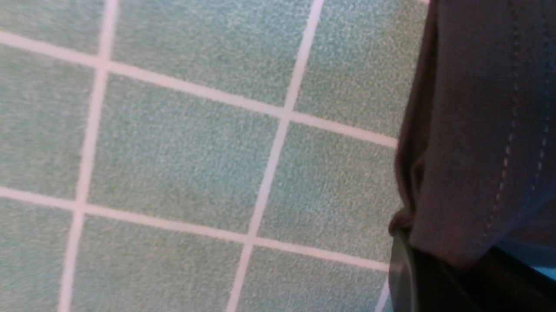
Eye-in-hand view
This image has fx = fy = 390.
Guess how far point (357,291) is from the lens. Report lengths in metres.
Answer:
I'd estimate 0.129 m.
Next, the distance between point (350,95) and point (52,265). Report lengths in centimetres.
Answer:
About 9.8 cm.
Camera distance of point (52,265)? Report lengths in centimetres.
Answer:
I'd estimate 11.4 cm.
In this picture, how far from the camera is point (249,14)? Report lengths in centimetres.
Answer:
Depth: 10.3 cm.
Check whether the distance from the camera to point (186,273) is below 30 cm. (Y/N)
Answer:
Y.
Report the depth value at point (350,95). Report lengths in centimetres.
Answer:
It's 10.8 cm away.
